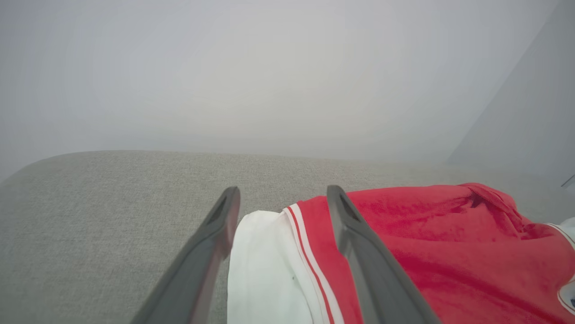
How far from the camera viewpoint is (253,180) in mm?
314

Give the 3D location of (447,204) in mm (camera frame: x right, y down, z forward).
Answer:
(209, 63, 285)

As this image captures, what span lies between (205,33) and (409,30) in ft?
1.275

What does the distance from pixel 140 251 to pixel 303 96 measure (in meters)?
0.393

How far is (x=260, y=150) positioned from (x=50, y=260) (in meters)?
0.397

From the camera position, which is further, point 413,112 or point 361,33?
point 413,112

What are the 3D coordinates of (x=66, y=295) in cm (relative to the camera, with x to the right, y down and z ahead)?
(-18.3, 11.6, 17.2)

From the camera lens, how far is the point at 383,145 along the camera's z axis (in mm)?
607

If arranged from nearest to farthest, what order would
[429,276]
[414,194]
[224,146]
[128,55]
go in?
[429,276] → [414,194] → [128,55] → [224,146]

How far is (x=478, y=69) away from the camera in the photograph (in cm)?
51.7

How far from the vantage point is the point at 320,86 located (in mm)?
475

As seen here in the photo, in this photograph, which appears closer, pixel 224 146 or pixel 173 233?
pixel 173 233

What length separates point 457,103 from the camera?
0.568m

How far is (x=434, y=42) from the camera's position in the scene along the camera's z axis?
1.499ft

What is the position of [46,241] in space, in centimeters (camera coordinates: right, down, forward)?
(-23.6, 8.5, 20.6)

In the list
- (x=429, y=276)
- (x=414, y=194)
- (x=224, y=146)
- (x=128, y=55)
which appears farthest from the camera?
(x=224, y=146)

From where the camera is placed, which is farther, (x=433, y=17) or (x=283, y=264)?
(x=433, y=17)

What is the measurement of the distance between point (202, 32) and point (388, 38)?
35.1 cm

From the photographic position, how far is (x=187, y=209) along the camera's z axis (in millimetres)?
258

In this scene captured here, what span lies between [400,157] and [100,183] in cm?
67.6

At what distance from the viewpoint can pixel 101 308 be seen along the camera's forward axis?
0.554ft

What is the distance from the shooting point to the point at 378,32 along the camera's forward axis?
424mm

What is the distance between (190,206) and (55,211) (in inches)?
5.71
